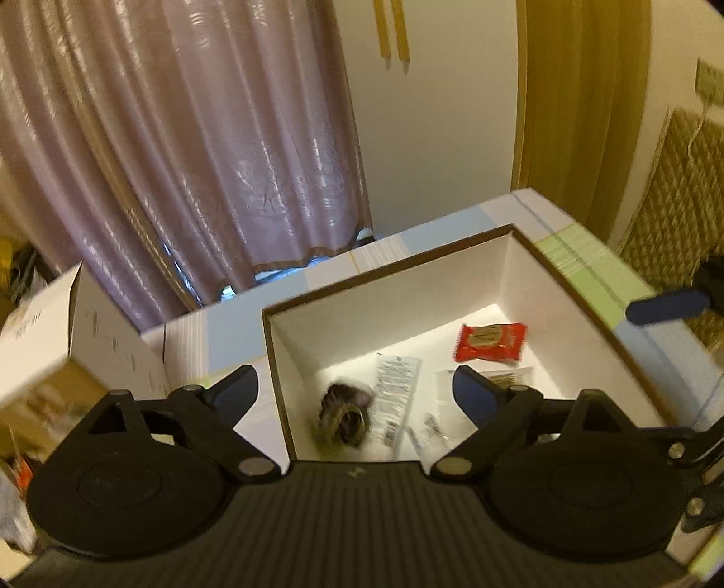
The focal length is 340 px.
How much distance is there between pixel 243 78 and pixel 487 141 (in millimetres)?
854

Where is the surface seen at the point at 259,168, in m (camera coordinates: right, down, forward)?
(-0.367, -0.454, 1.187)

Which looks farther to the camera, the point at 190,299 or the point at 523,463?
the point at 190,299

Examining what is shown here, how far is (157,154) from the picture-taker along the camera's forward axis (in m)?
0.974

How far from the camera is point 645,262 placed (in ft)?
2.161

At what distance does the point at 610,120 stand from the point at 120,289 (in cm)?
156.4

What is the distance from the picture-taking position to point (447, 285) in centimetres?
33.0

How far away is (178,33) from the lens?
73.4 cm

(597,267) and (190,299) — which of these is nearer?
(597,267)

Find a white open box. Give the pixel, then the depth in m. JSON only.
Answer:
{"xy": [507, 272], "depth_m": 0.338}

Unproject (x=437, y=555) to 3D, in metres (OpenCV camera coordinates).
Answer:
(0.012, 0.041, 0.039)

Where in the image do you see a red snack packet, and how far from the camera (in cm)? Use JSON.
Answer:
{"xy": [491, 342], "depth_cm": 32.2}

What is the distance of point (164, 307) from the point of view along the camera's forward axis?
3.943 feet

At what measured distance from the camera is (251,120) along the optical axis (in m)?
1.052

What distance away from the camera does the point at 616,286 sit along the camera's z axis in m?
0.368

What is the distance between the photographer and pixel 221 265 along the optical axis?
135.4cm

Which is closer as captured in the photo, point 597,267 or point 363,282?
point 363,282

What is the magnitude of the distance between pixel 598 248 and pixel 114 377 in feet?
2.064

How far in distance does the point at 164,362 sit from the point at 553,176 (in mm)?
741

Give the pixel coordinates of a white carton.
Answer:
[59, 335]
